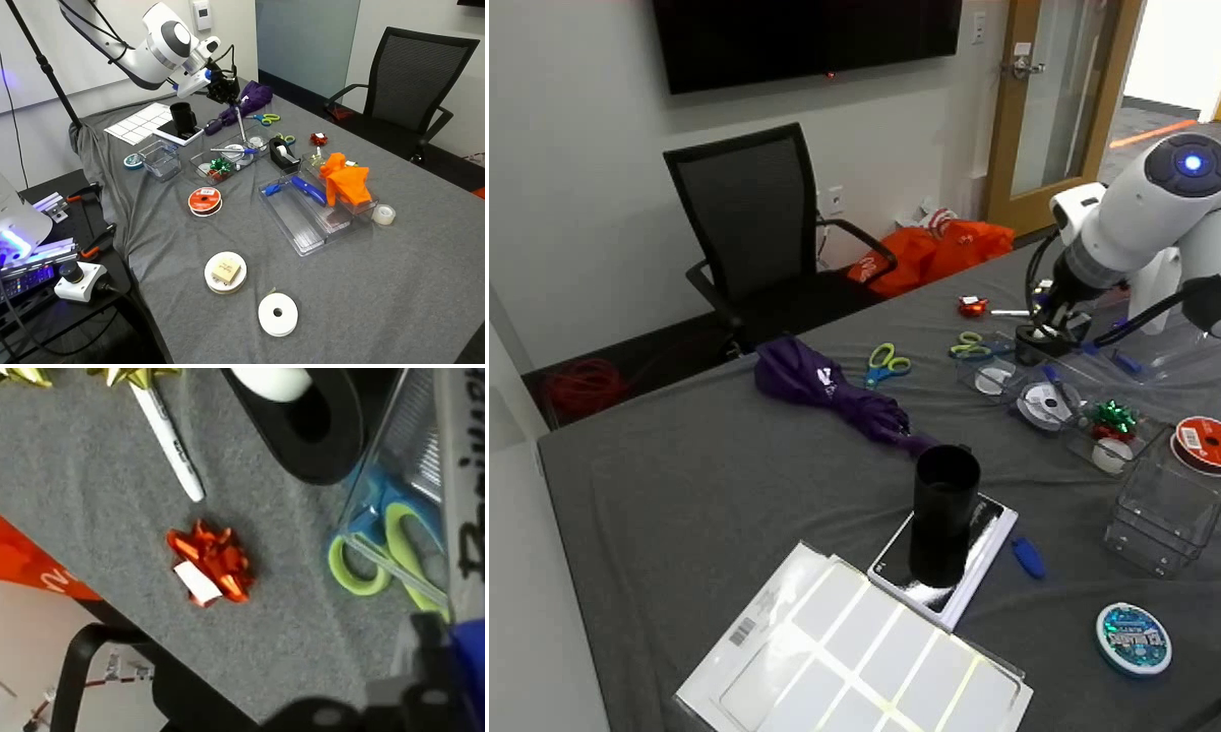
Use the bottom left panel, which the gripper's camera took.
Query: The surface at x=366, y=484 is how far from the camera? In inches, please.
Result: approx. 15.4 in
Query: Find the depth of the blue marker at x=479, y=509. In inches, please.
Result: approx. 6.5 in
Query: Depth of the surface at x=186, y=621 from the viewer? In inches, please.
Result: approx. 23.5 in
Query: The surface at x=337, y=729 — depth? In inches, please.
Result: approx. 4.5 in
